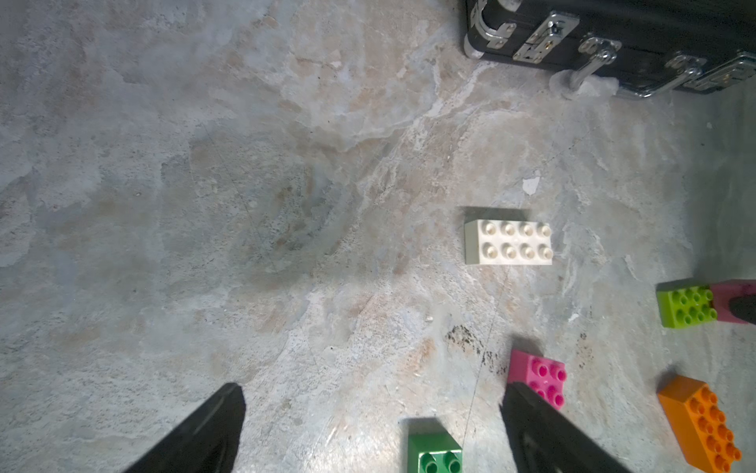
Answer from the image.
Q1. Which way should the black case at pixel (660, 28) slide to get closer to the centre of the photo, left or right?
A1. Left.

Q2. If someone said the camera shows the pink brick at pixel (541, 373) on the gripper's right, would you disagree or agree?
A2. Agree.

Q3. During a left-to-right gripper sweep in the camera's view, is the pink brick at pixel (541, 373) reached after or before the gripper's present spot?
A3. After.

